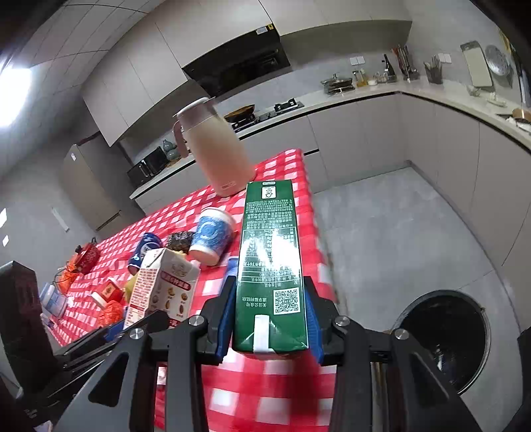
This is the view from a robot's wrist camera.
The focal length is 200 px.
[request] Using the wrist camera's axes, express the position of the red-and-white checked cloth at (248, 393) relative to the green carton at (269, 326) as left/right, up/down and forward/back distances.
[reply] Left: 2.2 centimetres; down: 12.7 centimetres; forward: 7.3 centimetres
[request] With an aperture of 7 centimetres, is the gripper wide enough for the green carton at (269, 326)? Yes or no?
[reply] Yes
